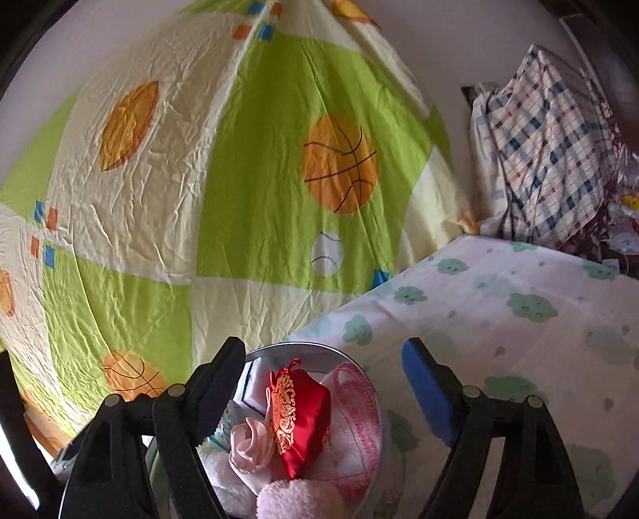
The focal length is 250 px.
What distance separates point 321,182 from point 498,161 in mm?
373

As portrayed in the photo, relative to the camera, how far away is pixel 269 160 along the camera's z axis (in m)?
0.353

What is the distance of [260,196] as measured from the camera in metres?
0.362

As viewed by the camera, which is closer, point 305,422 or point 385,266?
point 305,422

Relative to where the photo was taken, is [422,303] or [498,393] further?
[422,303]

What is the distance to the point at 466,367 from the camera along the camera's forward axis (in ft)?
0.620

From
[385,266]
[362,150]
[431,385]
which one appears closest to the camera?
[431,385]

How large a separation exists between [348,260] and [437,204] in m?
0.186

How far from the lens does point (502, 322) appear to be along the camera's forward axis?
0.682 feet

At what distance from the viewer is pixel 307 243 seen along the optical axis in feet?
1.282

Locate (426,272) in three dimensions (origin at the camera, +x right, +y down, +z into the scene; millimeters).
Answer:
(179, 21, 384)

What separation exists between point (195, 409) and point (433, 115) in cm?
50.0

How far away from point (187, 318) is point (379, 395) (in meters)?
0.317

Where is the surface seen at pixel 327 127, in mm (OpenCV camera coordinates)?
(12, -210, 350)

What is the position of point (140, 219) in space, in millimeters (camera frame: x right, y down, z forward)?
(-272, -66, 298)

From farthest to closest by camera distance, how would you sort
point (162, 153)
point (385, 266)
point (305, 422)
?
point (385, 266) → point (162, 153) → point (305, 422)

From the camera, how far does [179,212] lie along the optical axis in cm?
31.6

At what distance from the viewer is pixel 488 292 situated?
25.9cm

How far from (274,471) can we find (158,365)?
35.2cm

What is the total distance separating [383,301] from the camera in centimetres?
37.0

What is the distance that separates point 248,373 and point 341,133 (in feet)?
1.203

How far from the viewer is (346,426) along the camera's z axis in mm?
154
